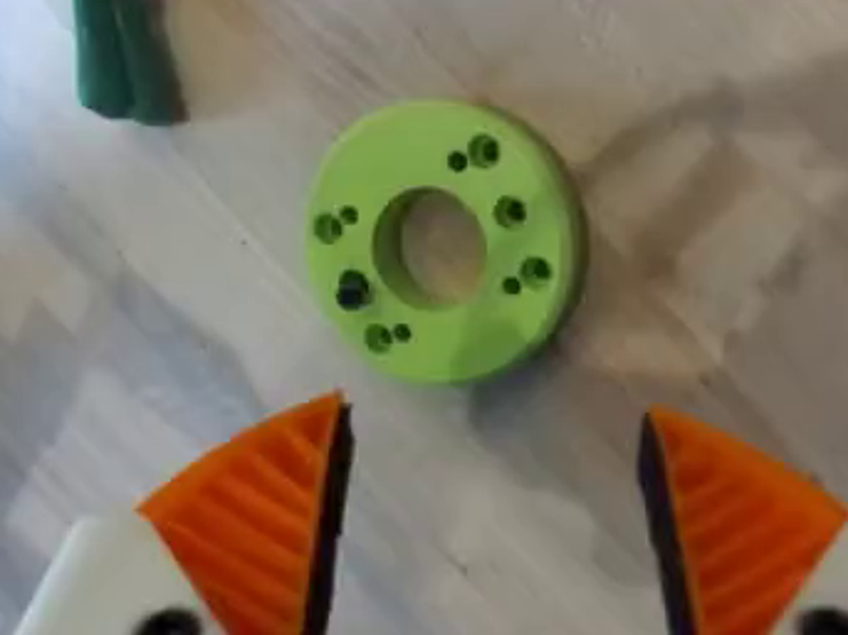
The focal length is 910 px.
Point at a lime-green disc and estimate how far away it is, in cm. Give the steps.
Pixel: (426, 147)
Edges: (445, 102), (445, 381)
Apparent size = 381 - 102 = 279 px
True size ≈ 8.4 cm
Depth = focal length · true size / apparent size = 910 · 8.4 / 279 = 27.4 cm
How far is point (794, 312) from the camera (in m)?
0.269
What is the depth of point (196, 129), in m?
0.311
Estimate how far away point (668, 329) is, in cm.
28.1
